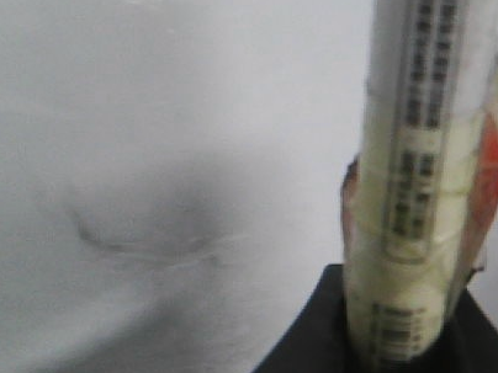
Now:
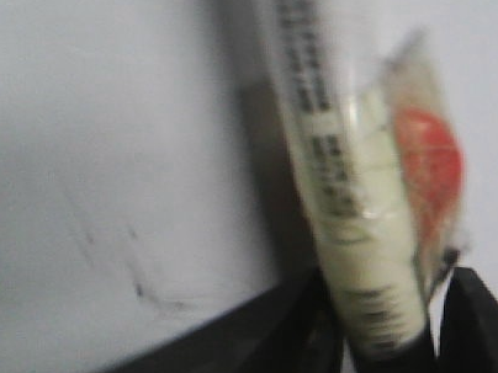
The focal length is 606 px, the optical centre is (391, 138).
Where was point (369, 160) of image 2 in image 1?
moved
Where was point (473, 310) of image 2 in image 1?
on the gripper
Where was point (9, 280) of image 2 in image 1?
out of view
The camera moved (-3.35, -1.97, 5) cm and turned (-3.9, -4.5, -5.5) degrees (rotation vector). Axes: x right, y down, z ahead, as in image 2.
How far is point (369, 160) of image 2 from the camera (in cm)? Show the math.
Same point in image 1: it moved, so can't triangulate
Depth ≈ 9.4 cm
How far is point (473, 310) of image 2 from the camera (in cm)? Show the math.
Same point in image 1: it moves with the camera, so can't triangulate
Depth ≈ 10.6 cm
